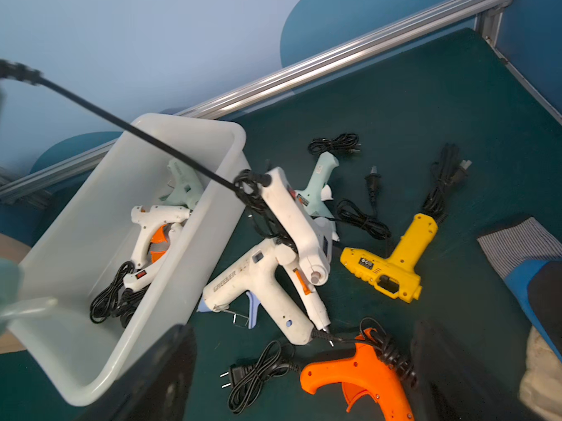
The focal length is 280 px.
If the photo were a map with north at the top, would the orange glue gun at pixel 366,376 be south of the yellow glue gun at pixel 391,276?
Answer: Yes
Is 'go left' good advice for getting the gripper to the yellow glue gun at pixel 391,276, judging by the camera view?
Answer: No
